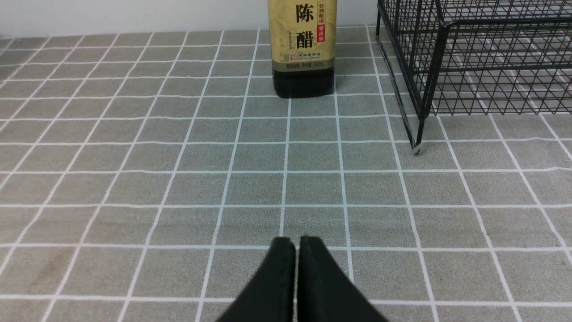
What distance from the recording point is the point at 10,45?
53.6 cm

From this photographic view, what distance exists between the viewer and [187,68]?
47.8 centimetres

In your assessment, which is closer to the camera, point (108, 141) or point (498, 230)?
point (498, 230)

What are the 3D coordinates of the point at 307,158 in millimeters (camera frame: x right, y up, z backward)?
(17, 7, -352)

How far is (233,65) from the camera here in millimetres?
478

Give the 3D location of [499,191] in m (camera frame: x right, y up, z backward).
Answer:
(0.165, -0.020, -0.316)

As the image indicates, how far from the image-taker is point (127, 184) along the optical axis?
33.6 centimetres

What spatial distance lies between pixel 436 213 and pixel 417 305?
0.259 ft

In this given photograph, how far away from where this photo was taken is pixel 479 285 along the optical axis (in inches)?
10.13

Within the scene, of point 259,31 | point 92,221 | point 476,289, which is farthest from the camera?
point 259,31

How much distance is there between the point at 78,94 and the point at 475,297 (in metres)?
0.424

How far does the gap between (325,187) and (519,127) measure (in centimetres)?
19.6

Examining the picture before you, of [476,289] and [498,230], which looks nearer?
[476,289]

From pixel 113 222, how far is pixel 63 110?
0.182 m

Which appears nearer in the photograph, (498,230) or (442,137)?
(498,230)

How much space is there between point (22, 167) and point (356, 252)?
0.296m

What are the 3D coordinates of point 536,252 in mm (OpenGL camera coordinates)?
(168, -58, -274)

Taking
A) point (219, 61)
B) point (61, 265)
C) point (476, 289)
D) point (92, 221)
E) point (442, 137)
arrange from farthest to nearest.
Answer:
point (219, 61), point (442, 137), point (92, 221), point (61, 265), point (476, 289)

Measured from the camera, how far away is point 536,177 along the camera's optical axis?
325mm

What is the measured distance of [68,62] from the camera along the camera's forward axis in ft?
1.628

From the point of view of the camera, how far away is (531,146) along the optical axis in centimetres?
35.3

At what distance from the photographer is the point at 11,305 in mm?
257
